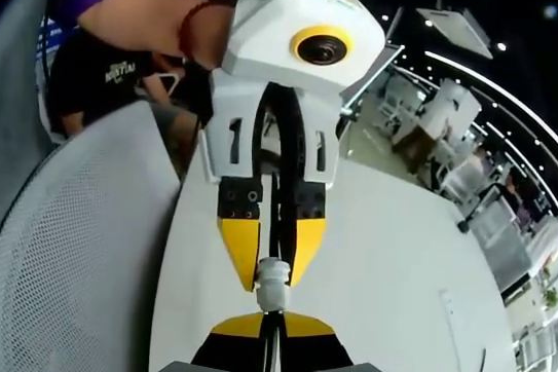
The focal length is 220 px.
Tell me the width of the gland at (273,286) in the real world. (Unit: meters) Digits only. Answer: 0.019
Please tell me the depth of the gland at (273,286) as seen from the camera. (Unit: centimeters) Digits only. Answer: 11.8
